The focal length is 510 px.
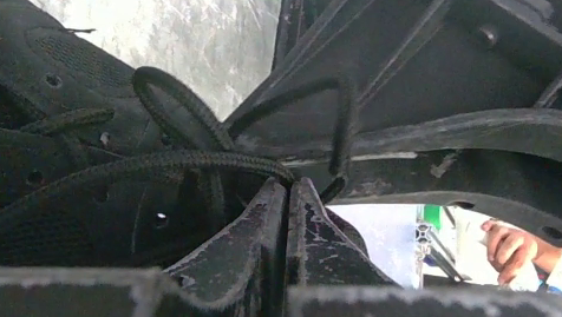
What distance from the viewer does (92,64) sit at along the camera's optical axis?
14.4 centimetres

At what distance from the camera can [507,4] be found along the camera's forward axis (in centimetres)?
13.1

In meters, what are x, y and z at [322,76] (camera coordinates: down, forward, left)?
(-0.024, 0.145, -0.012)

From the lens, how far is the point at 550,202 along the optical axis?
0.17 m

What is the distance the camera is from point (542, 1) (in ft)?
0.43

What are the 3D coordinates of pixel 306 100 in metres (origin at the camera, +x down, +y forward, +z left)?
(-0.017, 0.144, -0.007)

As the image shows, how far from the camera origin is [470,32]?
0.14 metres

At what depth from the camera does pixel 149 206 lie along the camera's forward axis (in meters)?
0.14

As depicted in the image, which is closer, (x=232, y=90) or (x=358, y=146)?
(x=358, y=146)

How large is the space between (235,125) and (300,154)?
0.02 meters

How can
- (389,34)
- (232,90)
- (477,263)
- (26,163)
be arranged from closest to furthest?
(26,163), (389,34), (232,90), (477,263)

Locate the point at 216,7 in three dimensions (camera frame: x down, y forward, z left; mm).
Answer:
(-98, 327, 41)

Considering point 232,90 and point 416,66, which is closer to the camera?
point 416,66

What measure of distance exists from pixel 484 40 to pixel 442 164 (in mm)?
46

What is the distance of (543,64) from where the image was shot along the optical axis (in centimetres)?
13.3

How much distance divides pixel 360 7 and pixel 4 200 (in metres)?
0.11

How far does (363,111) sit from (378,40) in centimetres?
2.3

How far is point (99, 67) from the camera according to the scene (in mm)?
146

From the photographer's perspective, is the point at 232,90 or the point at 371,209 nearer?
the point at 232,90

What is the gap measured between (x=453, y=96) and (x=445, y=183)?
0.04 meters

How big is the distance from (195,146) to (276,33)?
279 millimetres

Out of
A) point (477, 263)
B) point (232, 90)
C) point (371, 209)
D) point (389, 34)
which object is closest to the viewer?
point (389, 34)

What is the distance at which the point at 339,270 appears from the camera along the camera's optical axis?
3.22 inches
